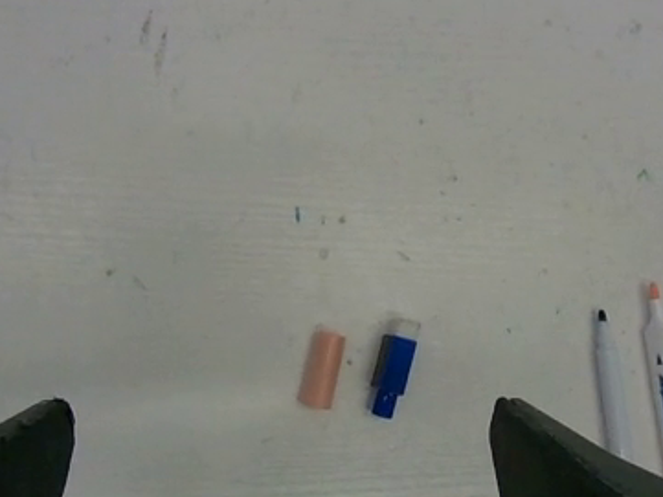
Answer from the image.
How far off is the orange cap seen at (320, 367) from whoever took this picture?
=> 28.7 cm
How far does the surface at (331, 342) lie from the point of view of this shot?
=> 28.9 cm
Give the 3D distance separating the orange cap seen at (320, 367) and the blue cap seen at (393, 371).
=> 3.0 cm
I want to know how far the surface at (87, 17) is from the camera.
=> 28.8 cm
Give an estimate of the distance between the surface at (223, 395) and the surface at (221, 175).
=> 8.8 cm
Work out how far the blue cap seen at (393, 371) is from the camera's viewpoint.
=> 28.3 cm
